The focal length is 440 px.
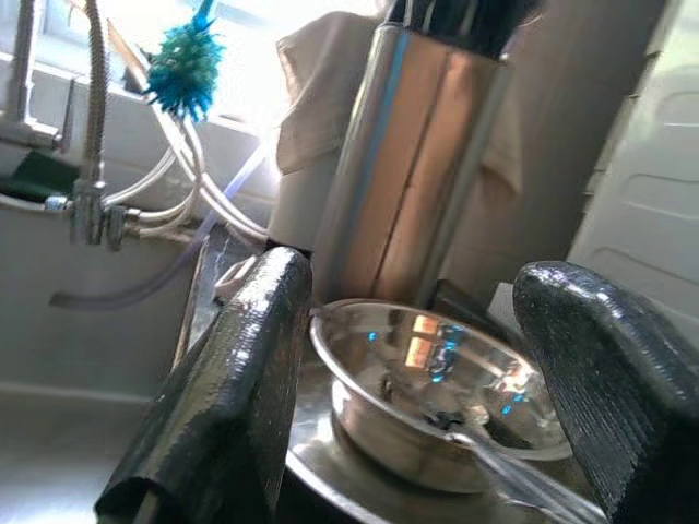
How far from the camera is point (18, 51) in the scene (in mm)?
424

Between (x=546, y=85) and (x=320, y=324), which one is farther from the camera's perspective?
(x=546, y=85)

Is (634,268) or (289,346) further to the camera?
(634,268)

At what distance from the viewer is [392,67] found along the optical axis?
32.6 centimetres

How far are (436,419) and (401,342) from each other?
0.07m

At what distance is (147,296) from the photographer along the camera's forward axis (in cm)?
51.0

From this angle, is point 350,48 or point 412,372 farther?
point 350,48

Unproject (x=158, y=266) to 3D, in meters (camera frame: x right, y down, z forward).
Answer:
(-0.221, 0.015, 0.503)

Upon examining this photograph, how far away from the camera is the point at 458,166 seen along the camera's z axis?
0.34 meters

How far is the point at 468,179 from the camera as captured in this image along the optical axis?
0.35 metres

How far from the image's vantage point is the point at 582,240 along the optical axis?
500mm

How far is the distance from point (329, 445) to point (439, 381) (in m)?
0.09

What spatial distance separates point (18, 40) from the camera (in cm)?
42.2

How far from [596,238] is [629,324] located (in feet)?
1.58

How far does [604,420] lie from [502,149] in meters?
0.46

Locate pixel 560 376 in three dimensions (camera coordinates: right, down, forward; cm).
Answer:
(4.0, 2.3, 8.1)

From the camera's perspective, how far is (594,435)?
70 millimetres

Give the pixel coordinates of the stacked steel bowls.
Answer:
(437, 386)
